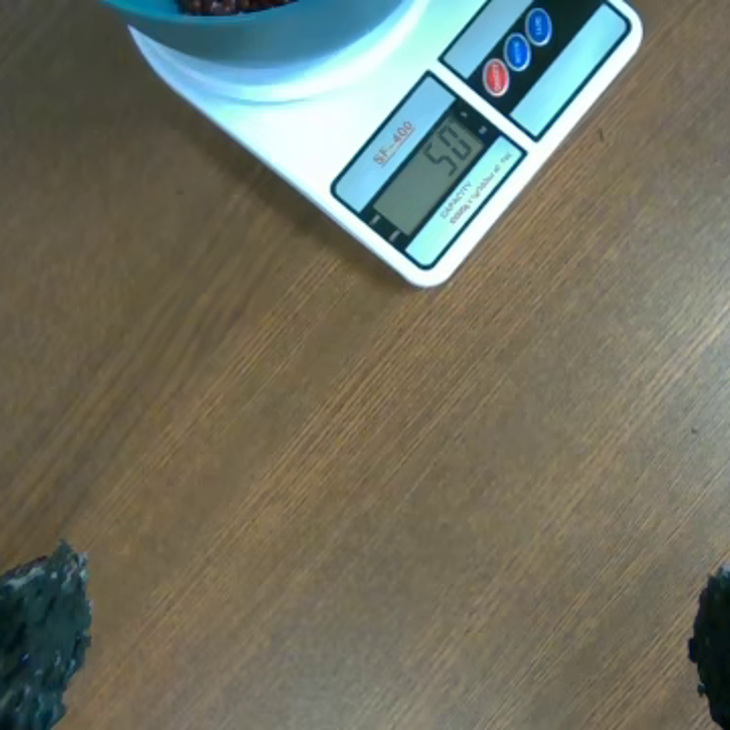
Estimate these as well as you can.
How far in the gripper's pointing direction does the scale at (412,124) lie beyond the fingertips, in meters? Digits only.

0.228

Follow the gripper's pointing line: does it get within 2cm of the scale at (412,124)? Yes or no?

no

